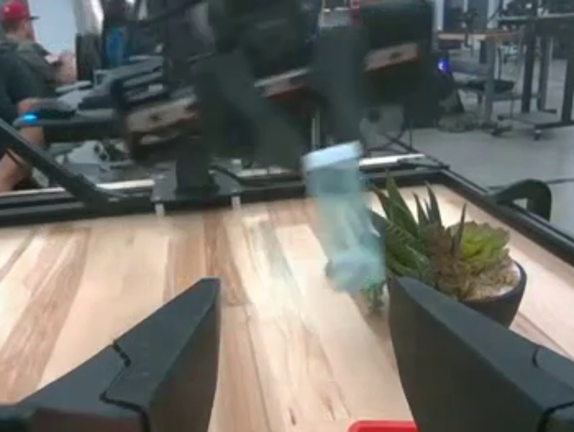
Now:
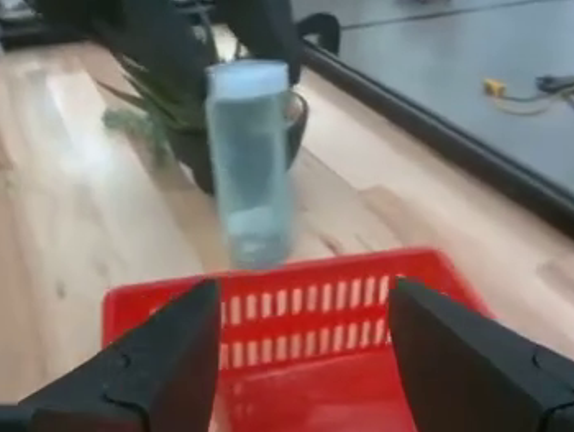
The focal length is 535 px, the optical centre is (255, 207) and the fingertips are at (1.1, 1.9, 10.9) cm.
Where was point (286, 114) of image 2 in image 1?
[501, 279]
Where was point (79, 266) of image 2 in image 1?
[309, 399]
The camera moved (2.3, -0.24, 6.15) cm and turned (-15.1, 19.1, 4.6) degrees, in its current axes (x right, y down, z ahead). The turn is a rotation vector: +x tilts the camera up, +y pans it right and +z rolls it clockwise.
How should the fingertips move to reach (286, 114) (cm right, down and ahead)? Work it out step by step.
Match in image 1: (501, 279)
Lens distortion: too large to triangulate
Depth by eye ~ 16.2 cm
Right of the camera = (x - centre x) * depth / focal length = (286 - 255) * 16.2 / 535 = 0.9 cm
Down from the camera = (y - centre y) * depth / focal length = (114 - 207) * 16.2 / 535 = -2.8 cm
Offset = (right, down, depth) - fingertips = (0.9, -2.8, 16.2) - (1.1, 1.9, 10.9) = (-0.2, -4.7, 5.3) cm
Is that point where the fingertips would close? no
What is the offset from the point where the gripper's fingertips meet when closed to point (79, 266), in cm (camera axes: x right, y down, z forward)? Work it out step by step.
Match in image 1: (309, 399)
Lens distortion: small
With the camera's turn undone = (309, 399) rotated by (15.1, -19.1, -4.6) degrees = (139, 254)
Parallax in x = 139 - 79 = 60 px
Pixels from centre = 139 - 255 = -116 px
Depth = (focal length * move right - pixels from centre * move ahead) / parallax = (535 * 2.3 - (-116) * 6.15) / 60 = (1230.5 - (-713.4)) / 60 = 1943.9 / 60 = 32.4 cm
Right of the camera = (x - centre x) * depth / focal length = (79 - 255) * 32.4 / 535 = -10.7 cm
Down from the camera = (y - centre y) * depth / focal length = (266 - 207) * 32.4 / 535 = 3.6 cm
Offset = (right, down, depth) - fingertips = (-10.7, 3.6, 32.4) - (1.1, 1.9, 10.9) = (-11.8, 1.7, 21.5) cm
Is that point where the fingertips would close? no
